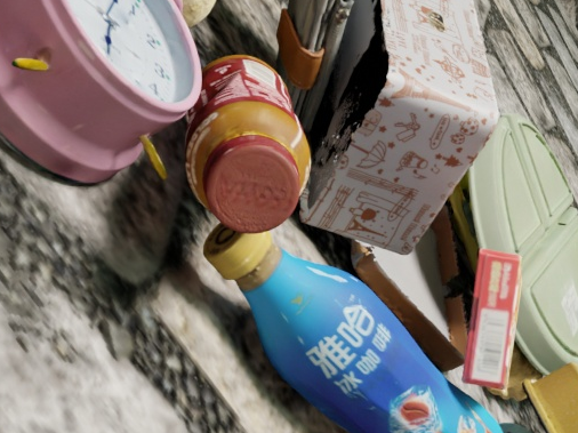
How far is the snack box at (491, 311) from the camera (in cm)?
64.5
